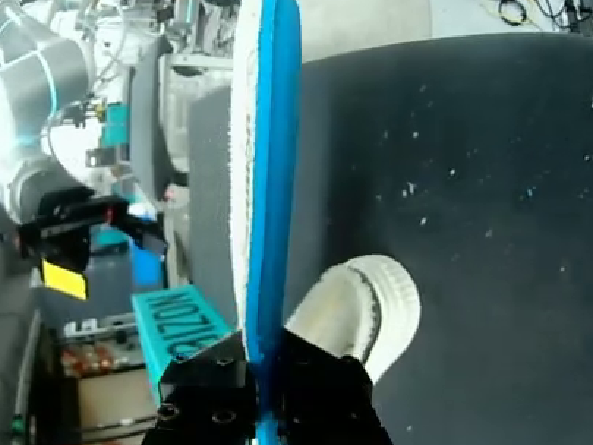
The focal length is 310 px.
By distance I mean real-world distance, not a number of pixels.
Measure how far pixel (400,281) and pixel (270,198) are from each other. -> About 0.166 m apart.
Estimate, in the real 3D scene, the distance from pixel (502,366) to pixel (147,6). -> My estimate is 4.135 m.
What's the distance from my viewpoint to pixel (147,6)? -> About 2.705 m from the camera.
